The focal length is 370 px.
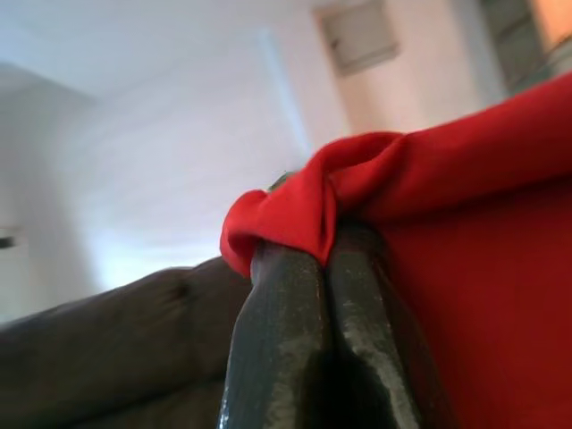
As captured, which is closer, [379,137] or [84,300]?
[379,137]

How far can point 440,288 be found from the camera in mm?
88

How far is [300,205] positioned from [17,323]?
102.1 cm

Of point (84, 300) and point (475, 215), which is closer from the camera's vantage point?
point (475, 215)

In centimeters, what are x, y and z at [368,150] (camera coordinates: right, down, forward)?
(1.8, -1.4, 8.4)

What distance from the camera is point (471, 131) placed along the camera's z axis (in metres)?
0.076

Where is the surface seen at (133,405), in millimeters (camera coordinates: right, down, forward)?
(-336, 420, 782)

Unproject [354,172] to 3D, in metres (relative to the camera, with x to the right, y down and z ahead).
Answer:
(0.014, -0.008, 0.081)

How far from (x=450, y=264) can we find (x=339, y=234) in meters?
0.034

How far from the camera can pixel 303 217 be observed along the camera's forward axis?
7.3 centimetres

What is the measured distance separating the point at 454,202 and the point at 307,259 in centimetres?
4.0

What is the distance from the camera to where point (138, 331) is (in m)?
0.779

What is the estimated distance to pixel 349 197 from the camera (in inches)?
3.14

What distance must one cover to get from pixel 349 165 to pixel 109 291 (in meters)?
0.910

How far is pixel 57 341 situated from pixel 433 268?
0.929 m

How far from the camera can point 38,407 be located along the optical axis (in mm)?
780

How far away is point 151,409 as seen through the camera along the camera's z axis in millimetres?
776

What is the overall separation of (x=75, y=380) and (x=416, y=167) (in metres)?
0.927

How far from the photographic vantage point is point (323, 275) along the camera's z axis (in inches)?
2.55

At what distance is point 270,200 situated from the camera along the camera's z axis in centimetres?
7.9

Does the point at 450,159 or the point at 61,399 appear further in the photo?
the point at 61,399
